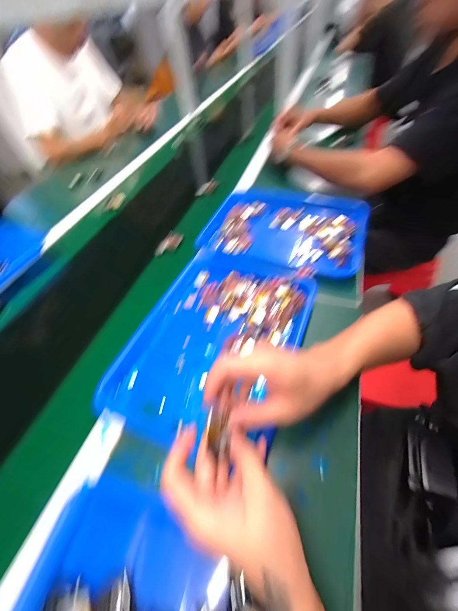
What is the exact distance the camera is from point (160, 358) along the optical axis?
1.336 feet

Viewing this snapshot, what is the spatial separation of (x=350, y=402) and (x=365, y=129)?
93.7 cm

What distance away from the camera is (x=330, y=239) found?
54.3 centimetres

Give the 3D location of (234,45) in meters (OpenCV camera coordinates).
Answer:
(0.041, -1.790, 1.749)

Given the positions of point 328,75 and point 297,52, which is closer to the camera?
point 297,52

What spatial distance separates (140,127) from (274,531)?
134.9cm

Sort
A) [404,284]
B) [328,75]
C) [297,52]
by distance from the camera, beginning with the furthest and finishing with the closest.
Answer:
[328,75], [297,52], [404,284]

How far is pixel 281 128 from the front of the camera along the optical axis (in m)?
0.792

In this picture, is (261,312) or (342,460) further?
(261,312)

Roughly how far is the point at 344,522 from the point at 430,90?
970mm

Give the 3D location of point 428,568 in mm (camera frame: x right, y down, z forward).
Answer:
(229, 303, 293)

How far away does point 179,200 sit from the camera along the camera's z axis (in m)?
1.396

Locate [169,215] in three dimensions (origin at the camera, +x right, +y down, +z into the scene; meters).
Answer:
(-0.336, -0.509, 1.443)

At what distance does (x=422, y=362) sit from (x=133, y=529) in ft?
1.313

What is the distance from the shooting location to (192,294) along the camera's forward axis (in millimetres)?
485

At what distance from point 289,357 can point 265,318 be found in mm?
160

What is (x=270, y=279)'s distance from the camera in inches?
18.83

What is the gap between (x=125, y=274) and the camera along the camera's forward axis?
40.78 inches

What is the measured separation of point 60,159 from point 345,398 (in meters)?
1.352

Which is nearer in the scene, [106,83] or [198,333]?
[198,333]

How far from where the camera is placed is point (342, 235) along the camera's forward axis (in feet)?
1.763

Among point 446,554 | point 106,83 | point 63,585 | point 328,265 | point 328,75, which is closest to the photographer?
point 63,585

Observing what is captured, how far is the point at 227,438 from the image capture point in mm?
246
